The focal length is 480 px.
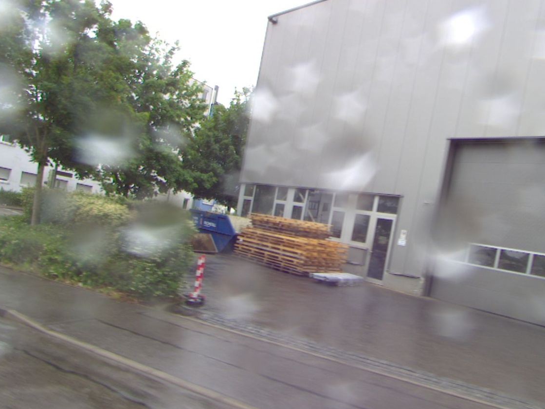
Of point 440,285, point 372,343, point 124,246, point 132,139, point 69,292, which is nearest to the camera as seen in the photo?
point 372,343

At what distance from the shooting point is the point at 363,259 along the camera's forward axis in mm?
17258

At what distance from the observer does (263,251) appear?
17199 millimetres

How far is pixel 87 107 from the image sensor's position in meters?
14.2

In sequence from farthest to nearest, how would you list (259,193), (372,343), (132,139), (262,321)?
(259,193)
(132,139)
(262,321)
(372,343)

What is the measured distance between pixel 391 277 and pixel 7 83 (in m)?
12.6

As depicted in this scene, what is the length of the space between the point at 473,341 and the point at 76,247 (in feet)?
27.5

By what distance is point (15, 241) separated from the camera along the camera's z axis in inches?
439

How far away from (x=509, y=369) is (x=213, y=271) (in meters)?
8.25

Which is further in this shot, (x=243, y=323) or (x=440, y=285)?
(x=440, y=285)

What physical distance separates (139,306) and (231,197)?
806 inches

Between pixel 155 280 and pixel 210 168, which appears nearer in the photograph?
pixel 155 280

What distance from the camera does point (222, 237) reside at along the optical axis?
19617mm

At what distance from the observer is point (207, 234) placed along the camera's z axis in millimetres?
19054

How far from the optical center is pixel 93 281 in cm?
967

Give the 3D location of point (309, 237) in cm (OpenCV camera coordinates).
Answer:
(127, 110, 1640)

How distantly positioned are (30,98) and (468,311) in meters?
13.9

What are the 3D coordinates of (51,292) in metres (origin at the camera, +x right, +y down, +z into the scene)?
(-4.39, 1.71, 9.85)

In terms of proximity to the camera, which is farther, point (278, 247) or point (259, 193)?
point (259, 193)

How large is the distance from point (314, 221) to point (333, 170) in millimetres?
2158

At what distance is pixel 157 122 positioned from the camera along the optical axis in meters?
24.7

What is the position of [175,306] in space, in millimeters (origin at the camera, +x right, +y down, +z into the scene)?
(-1698, 1734, 8501)

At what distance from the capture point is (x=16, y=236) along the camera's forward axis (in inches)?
457
